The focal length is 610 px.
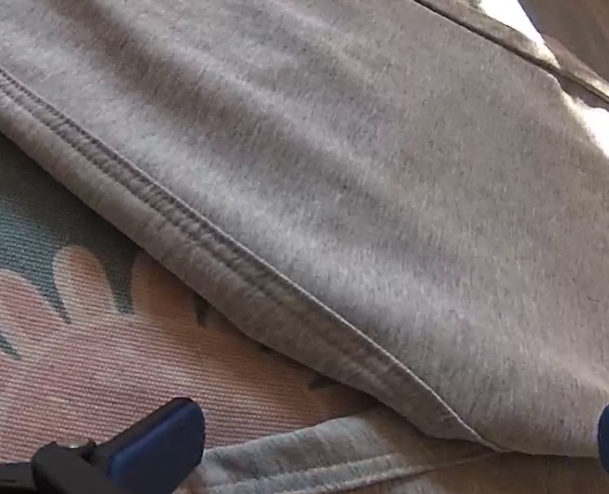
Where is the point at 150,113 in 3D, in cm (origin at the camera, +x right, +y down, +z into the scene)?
(-5.7, -4.8, 21.3)

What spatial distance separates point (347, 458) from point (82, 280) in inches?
3.74

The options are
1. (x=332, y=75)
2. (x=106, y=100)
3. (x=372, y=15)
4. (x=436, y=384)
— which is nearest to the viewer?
(x=436, y=384)

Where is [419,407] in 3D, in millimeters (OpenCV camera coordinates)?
(34, 49, 176)

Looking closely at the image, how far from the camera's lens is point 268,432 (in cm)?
17.1

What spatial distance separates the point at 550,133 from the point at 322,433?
0.202m

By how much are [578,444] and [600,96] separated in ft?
0.740

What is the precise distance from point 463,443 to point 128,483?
0.116 meters

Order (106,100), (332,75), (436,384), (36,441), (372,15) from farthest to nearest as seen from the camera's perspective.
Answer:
(372,15)
(332,75)
(106,100)
(436,384)
(36,441)

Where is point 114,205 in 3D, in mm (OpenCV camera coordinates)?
(-60, -13, 183)

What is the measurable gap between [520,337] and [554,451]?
42mm

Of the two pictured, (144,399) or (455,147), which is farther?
(455,147)

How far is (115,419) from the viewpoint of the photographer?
157 millimetres

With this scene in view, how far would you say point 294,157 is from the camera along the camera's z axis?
0.718 feet

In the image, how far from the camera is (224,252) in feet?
0.599

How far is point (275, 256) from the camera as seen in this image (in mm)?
185

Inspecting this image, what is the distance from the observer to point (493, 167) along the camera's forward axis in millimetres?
261

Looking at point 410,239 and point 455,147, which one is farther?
point 455,147

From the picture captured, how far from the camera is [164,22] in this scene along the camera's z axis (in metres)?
0.235

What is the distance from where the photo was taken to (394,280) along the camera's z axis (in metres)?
0.199

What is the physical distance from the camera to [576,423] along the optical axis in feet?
0.596

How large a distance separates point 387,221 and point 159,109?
94 millimetres

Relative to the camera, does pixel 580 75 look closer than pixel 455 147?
No
